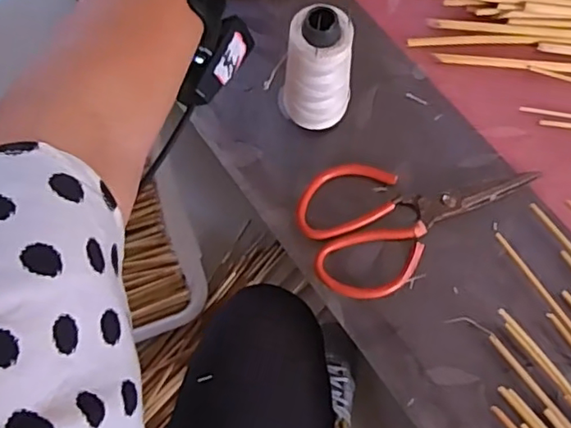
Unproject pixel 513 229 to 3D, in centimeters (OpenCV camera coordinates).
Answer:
(17.6, 1.2, 45.4)

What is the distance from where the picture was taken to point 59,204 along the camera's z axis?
25.1 centimetres

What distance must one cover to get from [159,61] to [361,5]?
245 millimetres

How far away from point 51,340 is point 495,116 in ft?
1.285

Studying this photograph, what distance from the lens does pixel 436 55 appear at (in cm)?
50.2

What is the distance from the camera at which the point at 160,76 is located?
0.345 metres

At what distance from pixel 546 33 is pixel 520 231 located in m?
0.178

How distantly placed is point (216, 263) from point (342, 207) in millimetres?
483

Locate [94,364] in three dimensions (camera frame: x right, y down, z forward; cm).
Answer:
(-8.0, 6.3, 24.8)

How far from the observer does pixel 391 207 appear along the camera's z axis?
1.513 feet

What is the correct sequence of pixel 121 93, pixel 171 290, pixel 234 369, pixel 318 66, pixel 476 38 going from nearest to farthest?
1. pixel 121 93
2. pixel 318 66
3. pixel 234 369
4. pixel 476 38
5. pixel 171 290

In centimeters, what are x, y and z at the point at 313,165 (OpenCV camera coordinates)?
(2.3, -4.0, 48.4)

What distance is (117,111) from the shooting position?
307 mm

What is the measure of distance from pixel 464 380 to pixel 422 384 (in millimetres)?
31

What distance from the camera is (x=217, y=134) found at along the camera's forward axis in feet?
1.593

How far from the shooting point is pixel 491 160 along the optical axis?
18.58 inches

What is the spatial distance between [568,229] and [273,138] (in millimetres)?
241

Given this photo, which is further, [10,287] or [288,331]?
[288,331]

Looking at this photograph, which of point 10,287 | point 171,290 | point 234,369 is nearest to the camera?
point 10,287

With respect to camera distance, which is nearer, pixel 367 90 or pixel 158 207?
pixel 367 90

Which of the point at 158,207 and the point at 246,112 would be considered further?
the point at 158,207

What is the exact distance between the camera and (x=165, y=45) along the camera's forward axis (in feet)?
1.131

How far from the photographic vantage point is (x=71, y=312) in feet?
0.782
